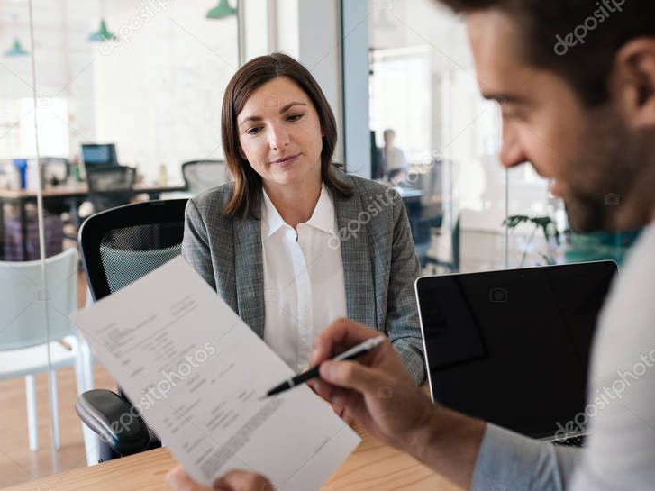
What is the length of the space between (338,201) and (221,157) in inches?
64.0

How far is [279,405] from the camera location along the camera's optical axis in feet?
2.69

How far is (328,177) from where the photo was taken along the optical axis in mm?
2054

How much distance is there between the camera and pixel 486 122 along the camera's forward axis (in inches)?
124

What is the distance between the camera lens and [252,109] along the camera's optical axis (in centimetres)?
193

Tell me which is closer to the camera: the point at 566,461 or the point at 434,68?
the point at 566,461

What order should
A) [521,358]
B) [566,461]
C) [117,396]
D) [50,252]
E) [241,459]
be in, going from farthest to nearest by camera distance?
[50,252] → [117,396] → [521,358] → [566,461] → [241,459]

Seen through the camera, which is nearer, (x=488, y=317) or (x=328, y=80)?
(x=488, y=317)

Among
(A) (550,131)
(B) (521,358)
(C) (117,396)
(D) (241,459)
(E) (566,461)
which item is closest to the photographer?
(A) (550,131)

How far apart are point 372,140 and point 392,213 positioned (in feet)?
5.12

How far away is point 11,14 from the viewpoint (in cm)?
283

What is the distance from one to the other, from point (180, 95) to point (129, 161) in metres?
0.38

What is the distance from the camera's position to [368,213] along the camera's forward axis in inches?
78.0

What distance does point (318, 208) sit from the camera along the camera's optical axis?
1976 millimetres

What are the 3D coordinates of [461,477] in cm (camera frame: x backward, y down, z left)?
(-93, 29, -17)

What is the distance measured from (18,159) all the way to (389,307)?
1.74 m

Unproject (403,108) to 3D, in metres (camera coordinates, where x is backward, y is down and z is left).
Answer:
(-3.38, -0.61, -0.34)

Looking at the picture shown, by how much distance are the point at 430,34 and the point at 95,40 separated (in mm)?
1397

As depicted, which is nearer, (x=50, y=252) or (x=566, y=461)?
(x=566, y=461)

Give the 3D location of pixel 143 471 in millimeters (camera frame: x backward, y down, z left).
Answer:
(-1236, 371, 301)

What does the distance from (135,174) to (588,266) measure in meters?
2.38

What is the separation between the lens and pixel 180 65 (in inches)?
132

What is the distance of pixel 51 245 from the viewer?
10.1ft
